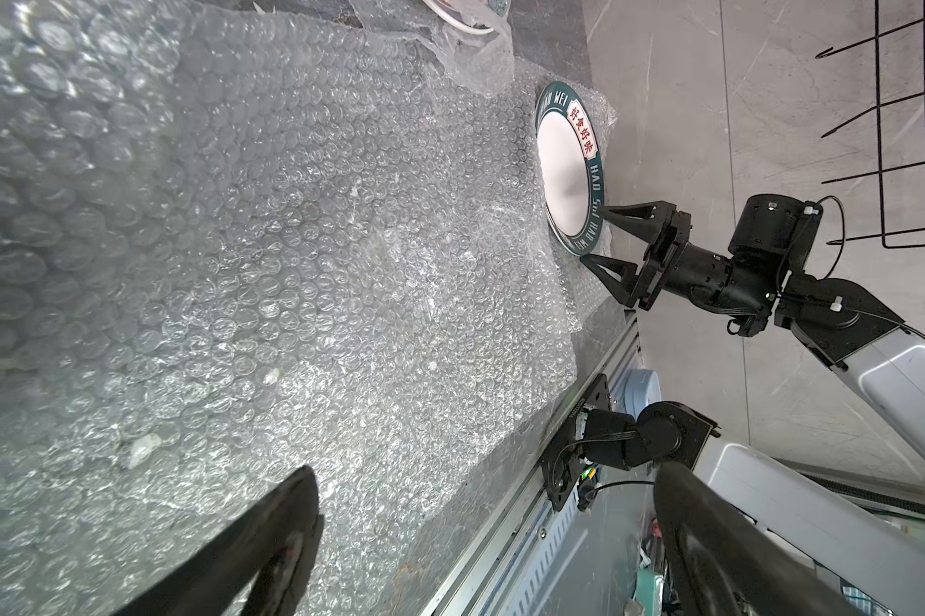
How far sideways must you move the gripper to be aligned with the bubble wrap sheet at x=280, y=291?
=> 11.0 centimeters to the left
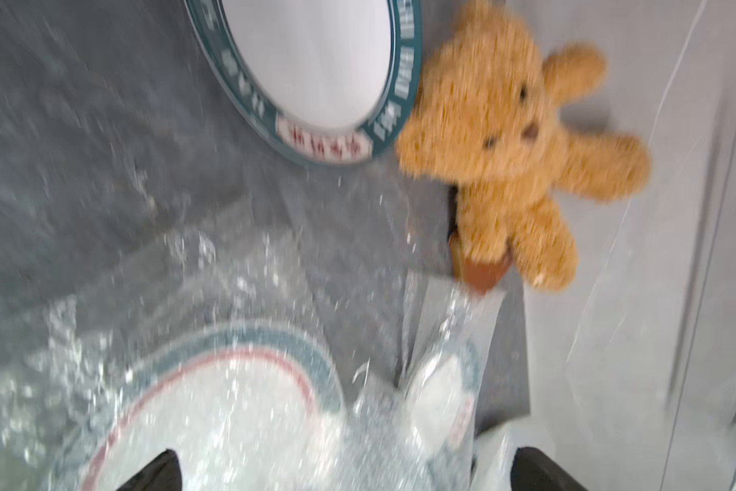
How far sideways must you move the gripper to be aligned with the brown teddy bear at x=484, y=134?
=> 11.2 centimeters to the right
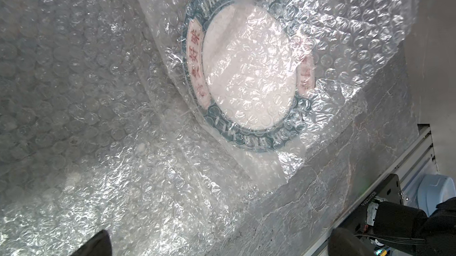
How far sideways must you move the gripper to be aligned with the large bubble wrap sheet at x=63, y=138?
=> 11.4 centimeters to the left
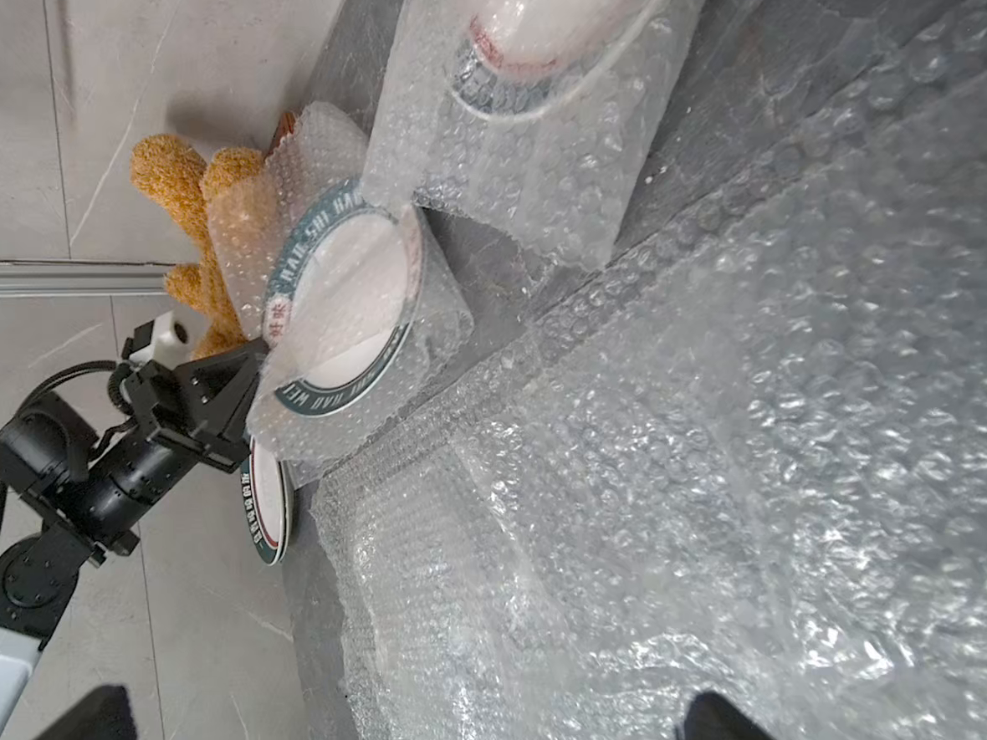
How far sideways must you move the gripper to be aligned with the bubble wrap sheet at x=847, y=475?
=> 14.5 centimeters to the right
